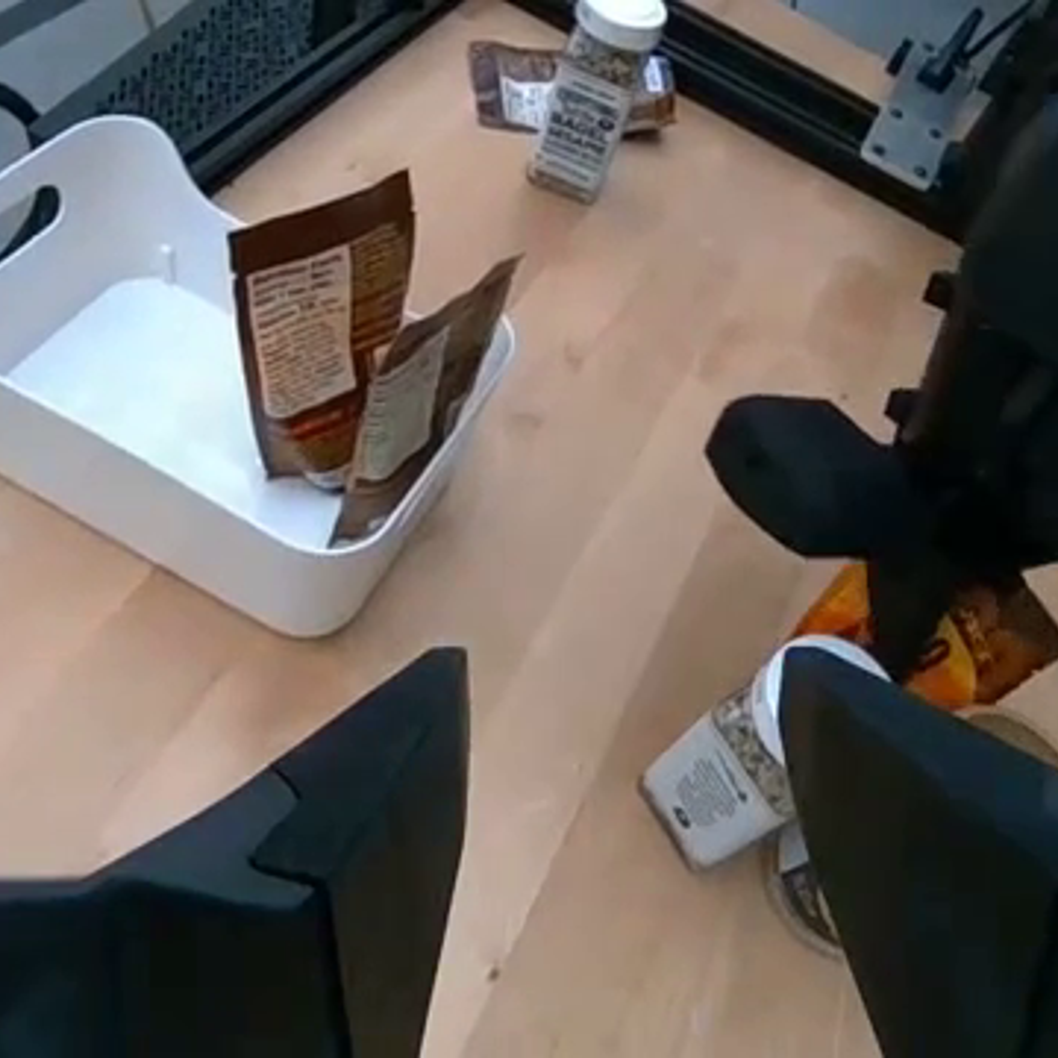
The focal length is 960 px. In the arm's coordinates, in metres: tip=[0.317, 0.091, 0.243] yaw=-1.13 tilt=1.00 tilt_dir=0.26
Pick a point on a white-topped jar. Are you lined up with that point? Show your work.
White-topped jar: at (747, 771)
Where the gripper would land if lowered straight down: (369, 1037)
Error right in the image ~ 0.104 m
Error up in the image ~ 0.069 m
Image right, in the arm's axes = (cos(yaw), sin(yaw)) = (cos(-1.13), sin(-1.13)) = (0.427, -0.904)
Image up, in the arm's axes = (-sin(yaw), cos(yaw)) = (0.904, 0.427)
Move = error right * image right + error up * image up = 0.104 * (0.427, -0.904) + 0.069 * (0.904, 0.427) = (0.107, -0.065) m
Goal = tip + move = (0.317, 0.091) + (0.107, -0.065) = (0.424, 0.026) m
Distance to move = sqrt(0.107**2 + (-0.065)**2) = 0.125 m
Lined up (within 0.02 m)? 0.125 >= 0.02, so no
